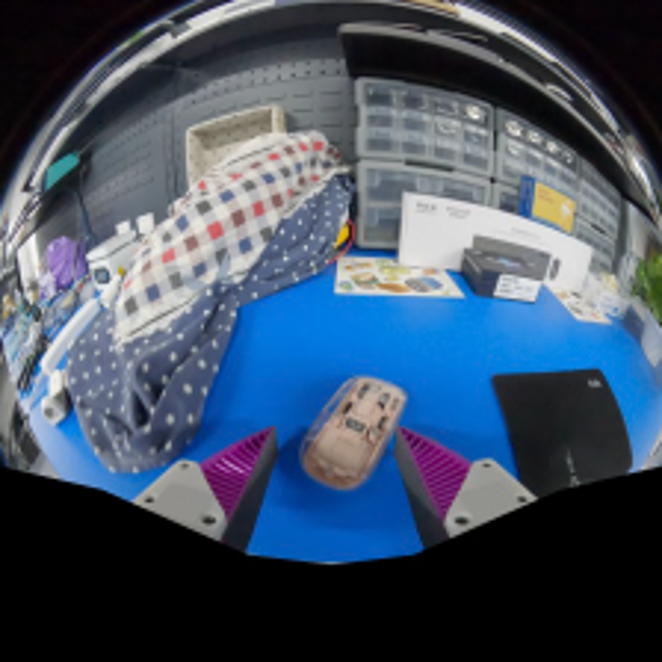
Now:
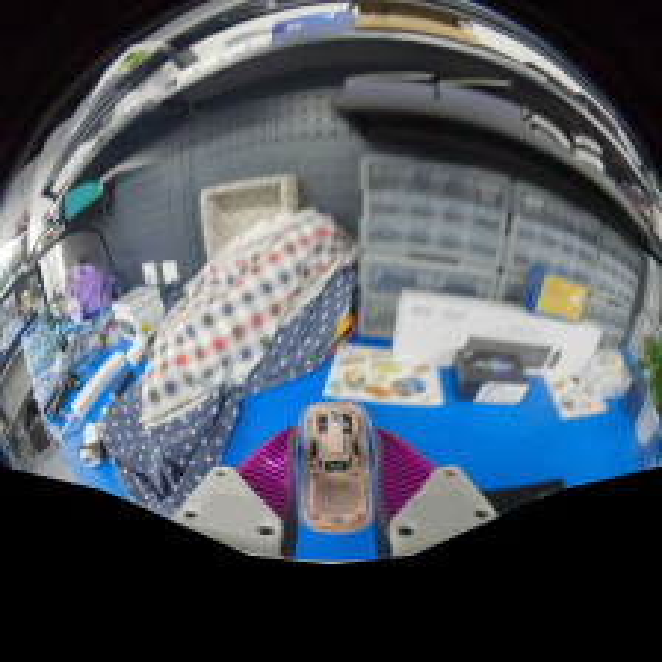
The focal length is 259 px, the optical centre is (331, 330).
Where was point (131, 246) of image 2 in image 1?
[105, 209]
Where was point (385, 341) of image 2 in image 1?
[387, 251]
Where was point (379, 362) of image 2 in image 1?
[386, 266]
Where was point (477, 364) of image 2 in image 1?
[488, 259]
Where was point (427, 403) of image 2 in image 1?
[448, 295]
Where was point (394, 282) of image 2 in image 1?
[393, 186]
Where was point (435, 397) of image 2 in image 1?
[455, 291]
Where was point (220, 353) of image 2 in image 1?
[216, 241]
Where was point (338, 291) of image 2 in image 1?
[338, 194]
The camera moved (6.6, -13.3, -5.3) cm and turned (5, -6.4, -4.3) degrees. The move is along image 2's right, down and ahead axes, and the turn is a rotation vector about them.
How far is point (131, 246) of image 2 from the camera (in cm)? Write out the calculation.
Same point in image 1: (105, 209)
Lens distortion: too large to triangulate
Depth ~ 84.3 cm
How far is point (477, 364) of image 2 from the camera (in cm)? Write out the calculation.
Same point in image 1: (488, 259)
Lens distortion: too large to triangulate
Depth ~ 41.8 cm
